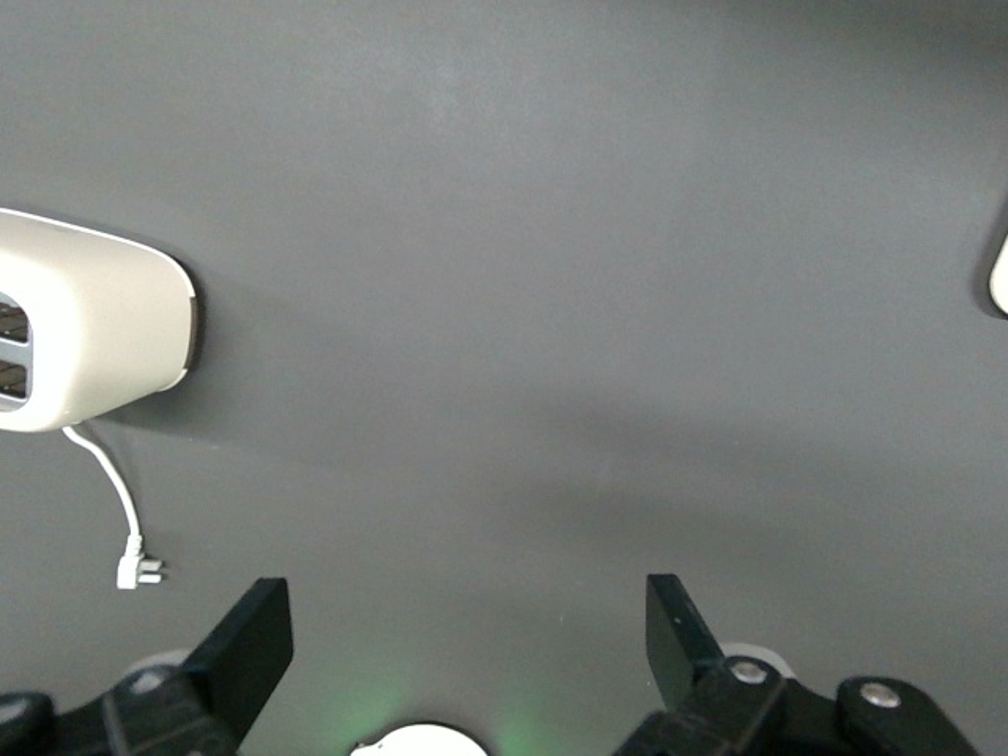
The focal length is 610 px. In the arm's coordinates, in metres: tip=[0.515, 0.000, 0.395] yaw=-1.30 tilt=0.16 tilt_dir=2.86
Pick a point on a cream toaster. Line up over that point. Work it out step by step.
Cream toaster: at (87, 323)
Going straight down, the gripper lands at: (535, 352)
Gap right in the image ≈ -0.315 m
Gap up in the image ≈ 0.047 m
Image right, in the arm's axes = (cos(yaw), sin(yaw)) = (cos(-1.30), sin(-1.30)) = (0.267, -0.964)
Image up, in the arm's axes = (-sin(yaw), cos(yaw)) = (0.964, 0.267)
Move = gap right × image right + gap up × image up = -0.315 × (0.267, -0.964) + 0.047 × (0.964, 0.267) = (-0.039, 0.316) m
Goal = tip + move = (0.515, 0.000) + (-0.039, 0.316) = (0.476, 0.316) m
Length of the move = √((-0.039)² + 0.316²) = 0.318 m
Lined up already (within 0.02 m)? 0.318 ≥ 0.02, so no
